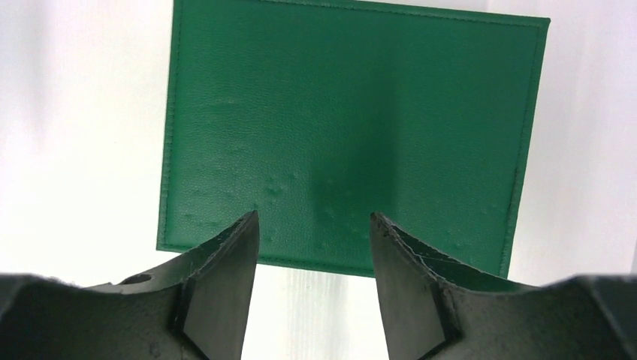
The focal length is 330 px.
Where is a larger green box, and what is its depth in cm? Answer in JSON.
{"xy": [352, 104], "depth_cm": 19.7}
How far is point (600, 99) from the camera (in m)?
0.274
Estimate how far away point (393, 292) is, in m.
0.103
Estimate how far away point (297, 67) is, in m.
0.196
